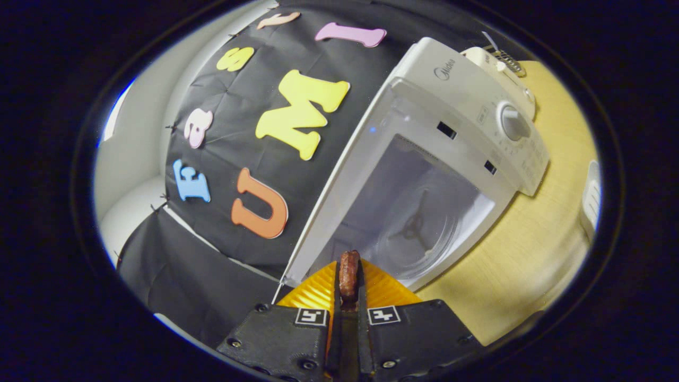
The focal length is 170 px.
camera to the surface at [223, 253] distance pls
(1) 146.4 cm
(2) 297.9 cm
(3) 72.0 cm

(3) 72.0 cm

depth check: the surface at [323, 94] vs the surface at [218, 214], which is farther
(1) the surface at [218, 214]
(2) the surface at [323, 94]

(1) the surface at [218, 214]

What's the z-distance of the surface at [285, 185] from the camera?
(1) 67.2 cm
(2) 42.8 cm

(1) 67.2 cm

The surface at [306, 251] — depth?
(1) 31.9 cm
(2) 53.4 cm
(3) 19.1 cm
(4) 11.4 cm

(3) 19.1 cm

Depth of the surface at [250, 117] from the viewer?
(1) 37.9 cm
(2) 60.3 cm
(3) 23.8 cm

(2) 60.3 cm

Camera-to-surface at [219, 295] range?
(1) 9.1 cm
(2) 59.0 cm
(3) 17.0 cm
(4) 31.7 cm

(2) 59.0 cm

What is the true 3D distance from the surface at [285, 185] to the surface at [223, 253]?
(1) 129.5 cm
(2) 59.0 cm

(2) 59.0 cm

